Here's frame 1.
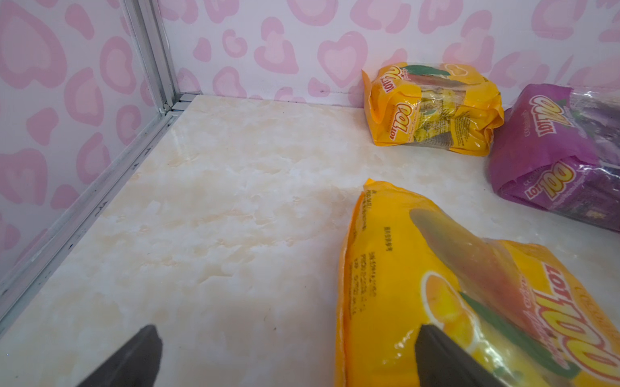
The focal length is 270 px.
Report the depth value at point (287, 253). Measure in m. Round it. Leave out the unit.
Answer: 0.24
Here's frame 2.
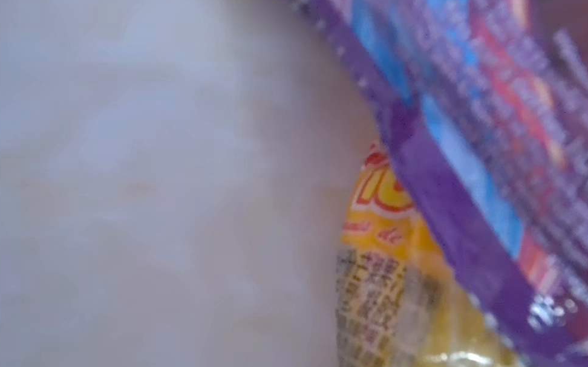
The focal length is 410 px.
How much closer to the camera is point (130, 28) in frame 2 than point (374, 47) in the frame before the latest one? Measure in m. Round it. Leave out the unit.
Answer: 0.31
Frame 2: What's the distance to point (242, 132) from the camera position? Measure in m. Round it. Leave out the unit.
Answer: 0.09
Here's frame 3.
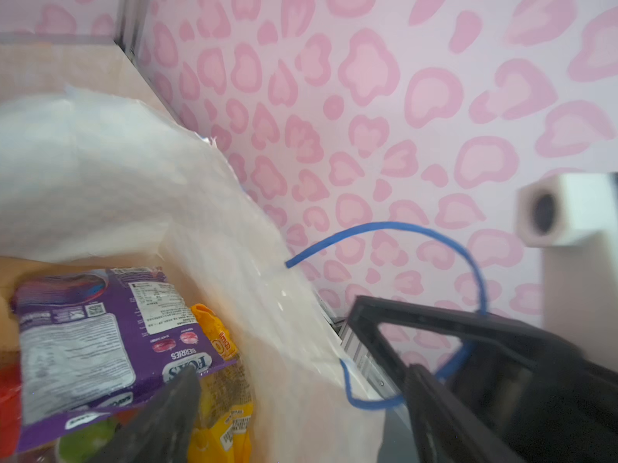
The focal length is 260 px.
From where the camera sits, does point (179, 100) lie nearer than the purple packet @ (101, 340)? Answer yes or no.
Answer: no
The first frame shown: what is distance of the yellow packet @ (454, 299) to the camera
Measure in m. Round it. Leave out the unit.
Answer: 0.13
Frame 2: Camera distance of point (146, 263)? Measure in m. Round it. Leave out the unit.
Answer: 0.09
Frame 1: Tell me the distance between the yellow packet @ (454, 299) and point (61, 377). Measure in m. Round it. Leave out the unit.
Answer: 0.24
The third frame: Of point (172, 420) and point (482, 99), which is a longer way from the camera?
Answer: point (482, 99)
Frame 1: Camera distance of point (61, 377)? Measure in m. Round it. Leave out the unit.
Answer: 0.16
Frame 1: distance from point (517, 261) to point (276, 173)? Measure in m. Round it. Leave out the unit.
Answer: 0.22
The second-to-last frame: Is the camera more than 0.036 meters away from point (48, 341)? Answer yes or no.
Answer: yes
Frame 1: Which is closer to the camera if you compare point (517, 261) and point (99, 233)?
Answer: point (517, 261)
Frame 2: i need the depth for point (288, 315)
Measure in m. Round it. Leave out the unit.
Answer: 0.10
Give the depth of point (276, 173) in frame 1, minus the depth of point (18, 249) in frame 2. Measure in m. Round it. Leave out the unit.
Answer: 0.22
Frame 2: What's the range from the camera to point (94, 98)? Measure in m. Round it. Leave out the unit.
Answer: 0.09
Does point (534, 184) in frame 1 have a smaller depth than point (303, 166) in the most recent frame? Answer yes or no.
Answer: yes
